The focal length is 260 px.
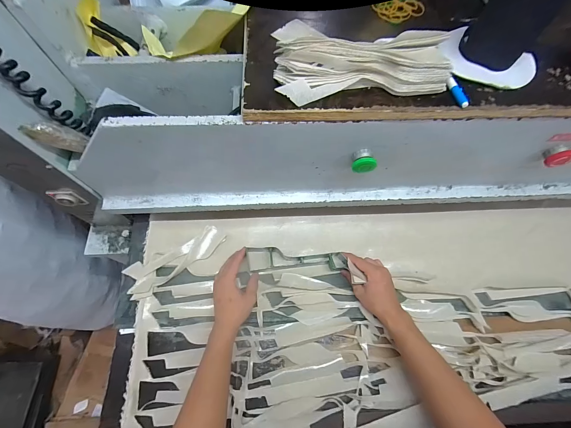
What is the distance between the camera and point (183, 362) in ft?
1.71

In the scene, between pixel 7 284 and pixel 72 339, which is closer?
pixel 7 284

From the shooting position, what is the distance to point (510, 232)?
0.60 metres

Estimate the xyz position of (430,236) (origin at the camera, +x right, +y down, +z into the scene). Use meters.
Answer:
(0.334, 0.052, 0.608)

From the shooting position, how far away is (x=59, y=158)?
0.42 metres

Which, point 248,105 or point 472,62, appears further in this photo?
point 472,62

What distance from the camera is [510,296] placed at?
548mm

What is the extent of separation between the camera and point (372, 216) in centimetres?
61.0

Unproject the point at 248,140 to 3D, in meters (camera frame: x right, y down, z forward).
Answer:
(-0.104, -0.205, 0.731)

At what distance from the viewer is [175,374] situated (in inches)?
20.16

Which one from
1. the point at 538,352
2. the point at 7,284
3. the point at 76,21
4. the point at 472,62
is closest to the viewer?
the point at 472,62

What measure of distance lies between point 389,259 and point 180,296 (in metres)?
0.45

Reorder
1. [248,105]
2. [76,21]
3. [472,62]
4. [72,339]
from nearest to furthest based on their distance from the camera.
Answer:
1. [248,105]
2. [472,62]
3. [76,21]
4. [72,339]

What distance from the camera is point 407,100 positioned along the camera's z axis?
34.6cm

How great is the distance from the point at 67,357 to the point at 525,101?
2.02 metres

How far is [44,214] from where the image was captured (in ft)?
2.49

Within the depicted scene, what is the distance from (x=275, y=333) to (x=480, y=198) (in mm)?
502

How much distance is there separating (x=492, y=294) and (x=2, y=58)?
89.6 centimetres

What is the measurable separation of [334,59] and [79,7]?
43.4cm

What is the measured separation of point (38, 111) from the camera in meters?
0.38

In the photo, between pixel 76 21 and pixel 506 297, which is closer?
pixel 76 21

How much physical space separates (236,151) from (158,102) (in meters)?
0.25

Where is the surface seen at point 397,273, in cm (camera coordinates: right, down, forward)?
(24.0, 12.9, 56.8)
